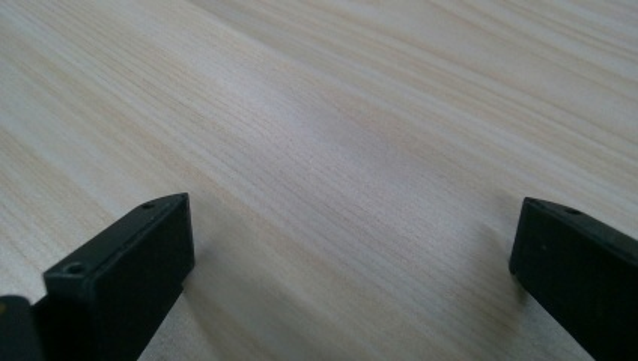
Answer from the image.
Relative to the camera, the surface at (604, 152) sits at a depth of 4.4 inches.
Between the surface at (30, 78) and the surface at (306, 306), the lens is nearest to the surface at (306, 306).
Measured point to point, the surface at (574, 65) and the surface at (462, 247) are 3.6 inches apart.
The surface at (106, 199) has a depth from the camera of 4.1 inches.
The real-world distance between the surface at (306, 306) and the surface at (30, 78) is approximately 5.2 inches.
